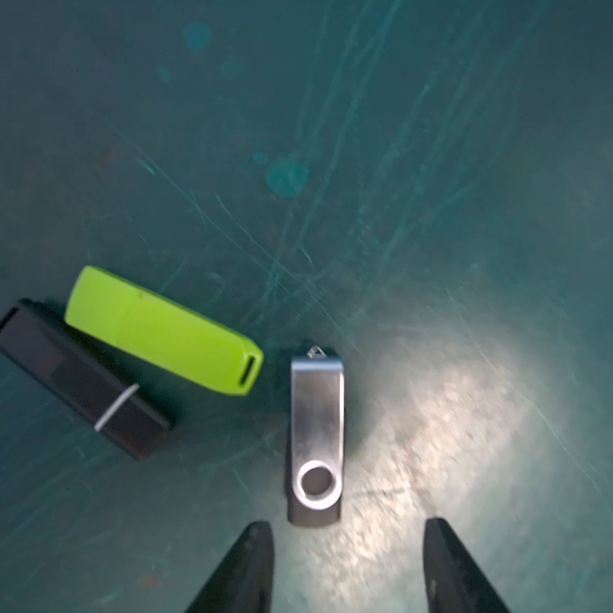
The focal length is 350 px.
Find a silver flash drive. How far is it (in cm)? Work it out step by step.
Position in the image: (317, 431)
Edge pixels: (312, 527), (319, 348)
Size in the image = sqrt((319 - 312)**2 + (527 - 348)**2) = 179 px
Actual size ~ 5.8 cm
Distance = focal length * actual size / size in the image = 350 * 5.8 / 179 = 11.3 cm
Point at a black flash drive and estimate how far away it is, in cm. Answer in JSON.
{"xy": [78, 378], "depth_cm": 10.6}
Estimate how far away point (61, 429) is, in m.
0.115
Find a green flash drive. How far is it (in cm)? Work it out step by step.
Position in the image: (163, 332)
Edge pixels: (72, 291), (257, 376)
Size in the image = sqrt((257 - 72)**2 + (376 - 291)**2) = 204 px
Actual size ~ 6.0 cm
Distance = focal length * actual size / size in the image = 350 * 6.0 / 204 = 10.3 cm
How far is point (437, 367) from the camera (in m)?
0.127
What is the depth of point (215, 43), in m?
0.106
